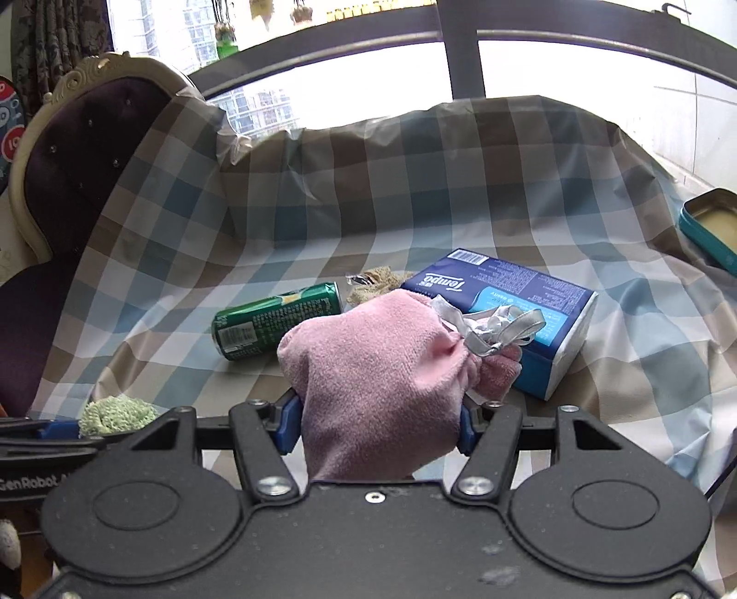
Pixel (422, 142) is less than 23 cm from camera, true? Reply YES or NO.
NO

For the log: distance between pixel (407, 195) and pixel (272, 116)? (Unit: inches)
Best guess: 18.9 in.

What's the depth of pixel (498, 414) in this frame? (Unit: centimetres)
Close to 9.1 cm.

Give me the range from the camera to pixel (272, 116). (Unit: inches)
I'd say 29.4 in.

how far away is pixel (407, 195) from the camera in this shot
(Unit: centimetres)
Approximately 53.7 cm.

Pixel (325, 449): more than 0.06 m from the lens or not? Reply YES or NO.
YES

